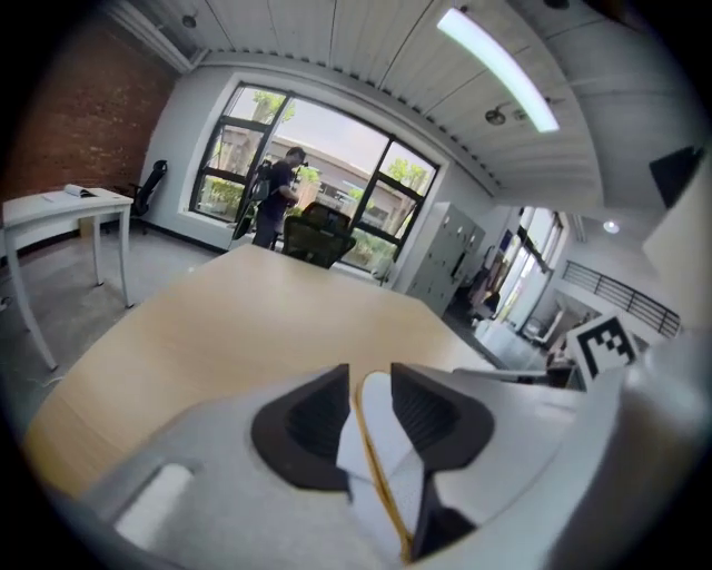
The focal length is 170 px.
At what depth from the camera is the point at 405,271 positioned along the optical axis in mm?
2366

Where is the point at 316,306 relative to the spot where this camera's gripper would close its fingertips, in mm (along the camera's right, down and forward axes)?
(-135, 13, 337)

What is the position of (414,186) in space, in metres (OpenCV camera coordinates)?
(0.815, -1.519, 2.356)

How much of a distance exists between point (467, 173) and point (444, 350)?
289.2 centimetres

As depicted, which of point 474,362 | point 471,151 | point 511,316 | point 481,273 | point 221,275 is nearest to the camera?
point 221,275

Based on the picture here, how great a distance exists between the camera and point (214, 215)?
1879 mm

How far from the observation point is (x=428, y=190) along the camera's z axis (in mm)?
2345

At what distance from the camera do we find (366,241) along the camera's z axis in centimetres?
258.3

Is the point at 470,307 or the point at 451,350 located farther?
the point at 470,307

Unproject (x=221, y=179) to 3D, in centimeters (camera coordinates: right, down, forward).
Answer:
(-200.0, -146.7, 172.8)

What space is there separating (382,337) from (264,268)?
43.5 centimetres

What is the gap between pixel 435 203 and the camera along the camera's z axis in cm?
215.6

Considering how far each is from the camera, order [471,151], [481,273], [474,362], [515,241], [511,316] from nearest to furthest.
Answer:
[474,362] → [471,151] → [481,273] → [515,241] → [511,316]

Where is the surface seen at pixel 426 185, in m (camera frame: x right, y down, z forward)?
(1.020, -1.556, 2.348)

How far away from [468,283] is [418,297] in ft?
4.042

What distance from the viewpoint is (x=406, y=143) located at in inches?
79.46

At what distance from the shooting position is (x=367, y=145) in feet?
6.532

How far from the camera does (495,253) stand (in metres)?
2.453

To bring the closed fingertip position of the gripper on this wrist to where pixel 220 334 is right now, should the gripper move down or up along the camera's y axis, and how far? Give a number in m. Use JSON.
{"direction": "down", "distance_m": 0.032}

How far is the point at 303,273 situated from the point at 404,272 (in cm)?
194.7

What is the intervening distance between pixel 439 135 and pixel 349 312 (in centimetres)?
268.8

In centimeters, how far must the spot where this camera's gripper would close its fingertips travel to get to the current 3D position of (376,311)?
48.6

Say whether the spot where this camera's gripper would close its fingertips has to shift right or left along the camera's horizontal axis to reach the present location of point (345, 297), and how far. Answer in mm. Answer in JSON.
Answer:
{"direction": "left", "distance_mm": 68}

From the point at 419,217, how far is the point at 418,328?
2267 millimetres

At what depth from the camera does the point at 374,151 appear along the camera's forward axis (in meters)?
2.042

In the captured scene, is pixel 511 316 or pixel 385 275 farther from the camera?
pixel 511 316
